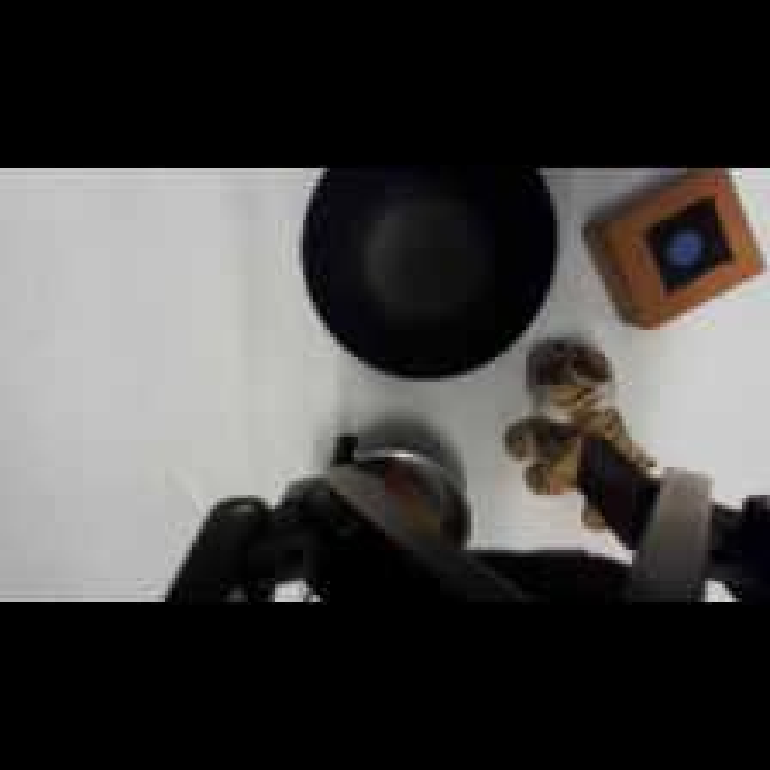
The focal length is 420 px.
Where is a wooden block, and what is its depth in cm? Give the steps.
Location: (661, 259)
Endpoints: (653, 202), (704, 303)
Span in pixels = sqrt((704 - 653)**2 + (303 - 202)**2) = 113 px
Physical span ~ 8.5 cm
Distance from the camera = focal length * physical span / span in pixels = 420 * 8.5 / 113 = 31.6 cm
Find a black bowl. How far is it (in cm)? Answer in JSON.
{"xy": [421, 273], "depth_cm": 34.7}
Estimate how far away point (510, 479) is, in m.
0.39
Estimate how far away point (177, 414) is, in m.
0.39
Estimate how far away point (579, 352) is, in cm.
32.2
